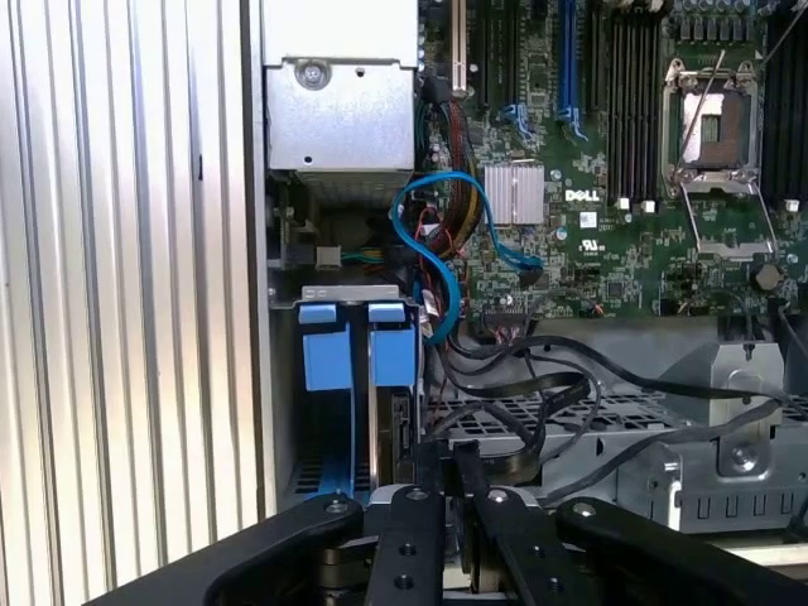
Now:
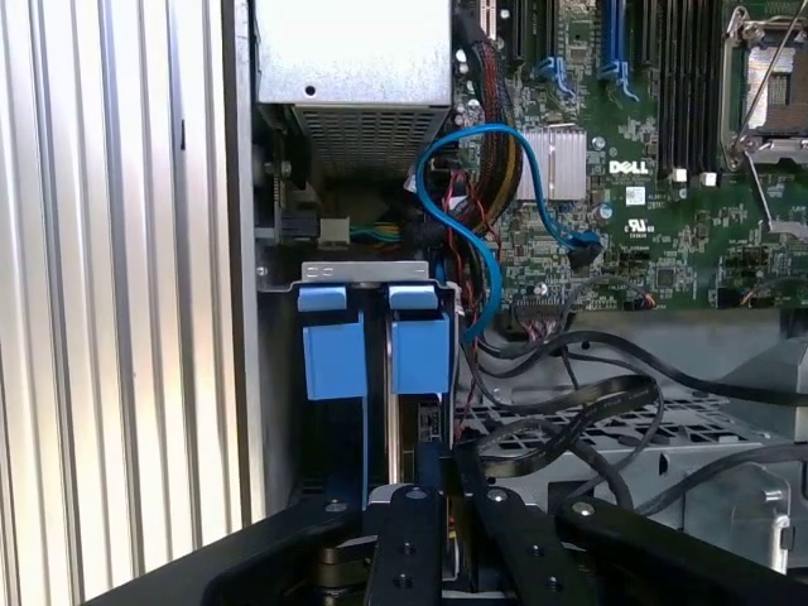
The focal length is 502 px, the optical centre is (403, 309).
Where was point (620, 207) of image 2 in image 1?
[575, 230]
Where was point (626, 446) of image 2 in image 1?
[570, 431]
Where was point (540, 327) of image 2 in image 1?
[506, 332]
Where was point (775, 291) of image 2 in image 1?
[710, 301]
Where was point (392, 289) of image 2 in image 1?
[370, 306]
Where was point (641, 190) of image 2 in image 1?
[593, 214]
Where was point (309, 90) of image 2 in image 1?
[307, 159]
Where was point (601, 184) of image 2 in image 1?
[558, 210]
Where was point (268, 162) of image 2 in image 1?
[276, 207]
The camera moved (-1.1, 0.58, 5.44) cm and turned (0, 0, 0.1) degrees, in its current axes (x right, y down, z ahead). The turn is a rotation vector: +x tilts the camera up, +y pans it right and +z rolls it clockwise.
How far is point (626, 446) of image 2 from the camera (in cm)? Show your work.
In image 1: (570, 431)
Lens distortion: small
Without the rotation = (570, 431) rotated by (0, 0, -0.1) degrees = (570, 431)
Parallax in x = 570 − 626 = -56 px
Pixels from centre = 570 − 403 = 167 px
Depth = (focal length × move right − pixels from centre × move ahead) ÷ parallax = (502 × (-1.1) − 167 × 5.44) ÷ (-56) = (-552.2 − 908.48) ÷ (-56) = -1460.68 ÷ (-56) = 26.1 cm
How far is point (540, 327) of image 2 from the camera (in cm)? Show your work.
In image 1: (506, 332)
Lens distortion: small
Without the rotation = (506, 332) rotated by (0, 0, -0.1) degrees = (506, 332)
Parallax in x = 506 − 540 = -34 px
Pixels from centre = 506 − 403 = 103 px
Depth = (focal length × move right − pixels from centre × move ahead) ÷ parallax = (502 × (-1.1) − 103 × 5.44) ÷ (-34) = (-552.2 − 560.32) ÷ (-34) = -1112.52 ÷ (-34) = 32.7 cm
